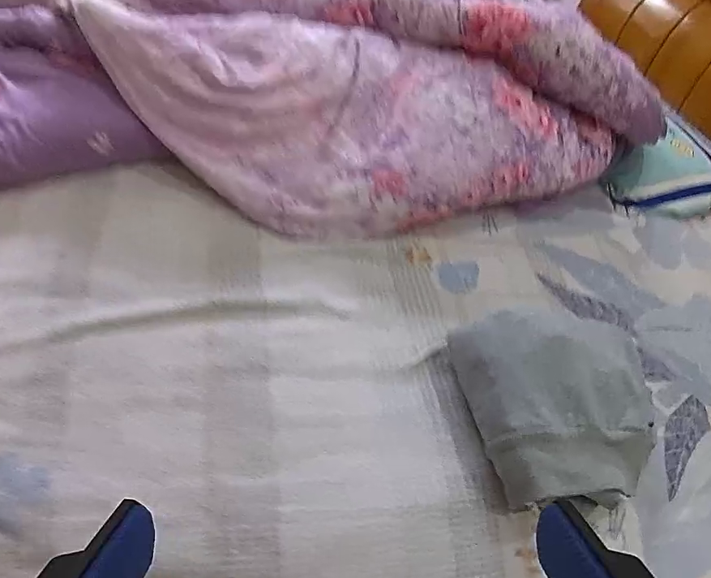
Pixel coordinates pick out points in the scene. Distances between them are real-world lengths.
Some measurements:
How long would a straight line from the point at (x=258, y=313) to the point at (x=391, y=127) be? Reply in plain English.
They're about 32.2 cm apart.
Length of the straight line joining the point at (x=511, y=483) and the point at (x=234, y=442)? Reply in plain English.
About 26.7 cm, straight-line.
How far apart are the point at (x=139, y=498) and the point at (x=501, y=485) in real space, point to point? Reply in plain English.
roughly 35.6 cm
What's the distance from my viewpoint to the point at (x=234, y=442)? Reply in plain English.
The point at (x=234, y=442) sits about 44.7 cm away.
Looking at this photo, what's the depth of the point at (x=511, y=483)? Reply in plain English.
Around 42.2 cm.
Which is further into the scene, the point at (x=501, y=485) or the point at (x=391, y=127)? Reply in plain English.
The point at (x=391, y=127), it's more distant.
